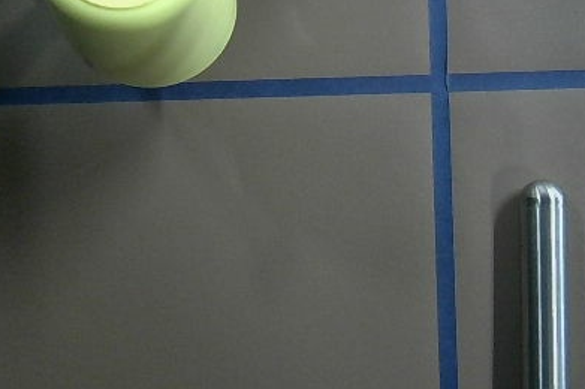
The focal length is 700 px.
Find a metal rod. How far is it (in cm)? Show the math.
Position in the image: (545, 249)
Endpoints: (524, 328), (566, 328)
Span in the image = 566 - 524 = 42 px
True span ~ 2.1 cm
Distance = focal length * true span / span in the image = 700 * 2.1 / 42 = 35.0 cm
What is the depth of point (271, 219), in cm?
37.6
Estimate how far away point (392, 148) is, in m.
0.375
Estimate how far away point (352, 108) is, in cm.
37.6
